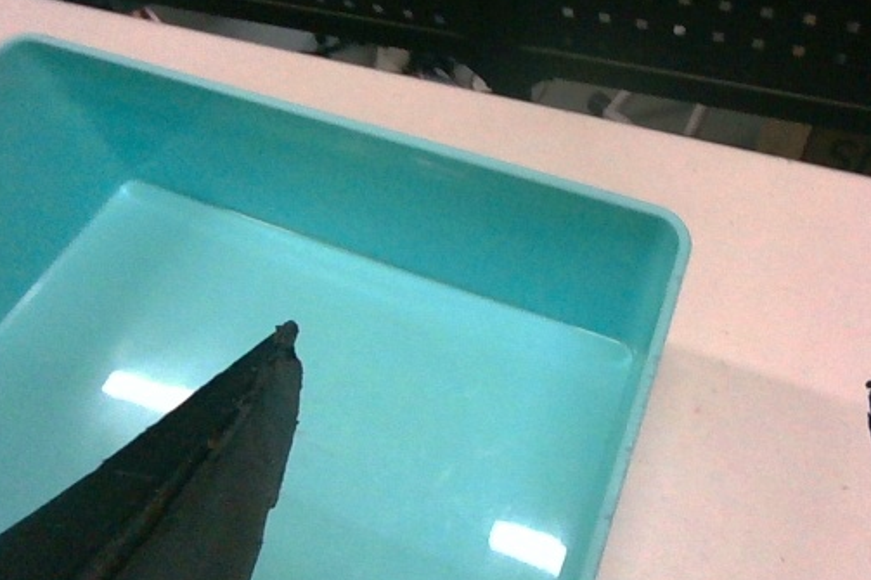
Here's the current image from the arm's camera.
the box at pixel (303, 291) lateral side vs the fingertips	Left
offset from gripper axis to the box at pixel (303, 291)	Left by 12.1 cm, down by 14.3 cm
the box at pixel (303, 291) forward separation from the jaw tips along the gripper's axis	20.1 cm
